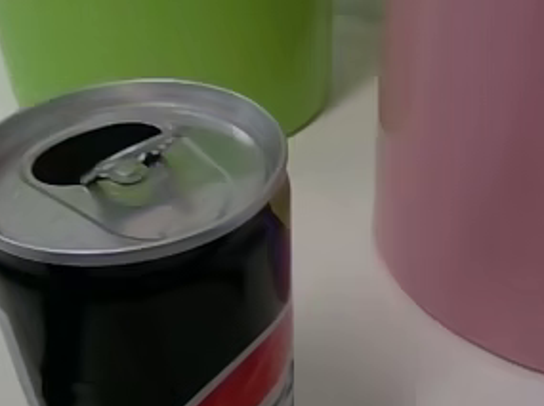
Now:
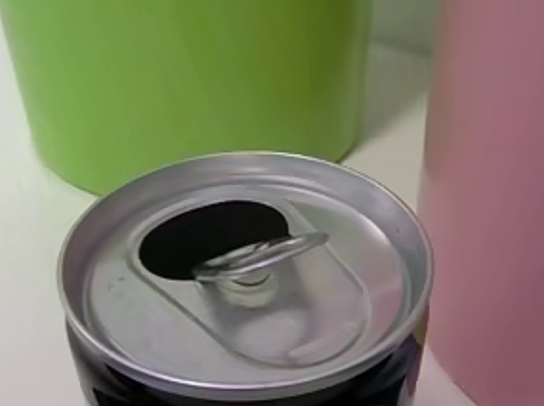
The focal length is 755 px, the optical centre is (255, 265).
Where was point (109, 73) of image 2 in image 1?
[89, 44]
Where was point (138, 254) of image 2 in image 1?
moved
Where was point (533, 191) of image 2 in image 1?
[459, 114]
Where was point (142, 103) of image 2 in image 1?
[120, 71]
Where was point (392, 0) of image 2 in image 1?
out of view
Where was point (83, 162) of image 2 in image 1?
hidden
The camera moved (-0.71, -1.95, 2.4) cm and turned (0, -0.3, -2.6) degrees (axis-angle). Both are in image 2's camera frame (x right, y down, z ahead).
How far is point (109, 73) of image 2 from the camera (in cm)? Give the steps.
In image 1: (89, 44)
Lens distortion: small
Without the rotation = (89, 44) rotated by (0, 0.3, 2.6) degrees = (103, 37)
Disparity in y = 37 - 73 = -36 px
Pixels from centre = 37 - 265 = -228 px
Depth = (focal length · move down - pixels from centre · move ahead) / disparity = (755 · (-1.95) - (-228) · 2.4) / (-36) = (-1472.25 - (-547.2)) / (-36) = -925.05 / (-36) = 25.7 cm
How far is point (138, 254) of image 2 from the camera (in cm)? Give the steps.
In image 1: it moved, so can't triangulate
Depth ≈ 10.9 cm
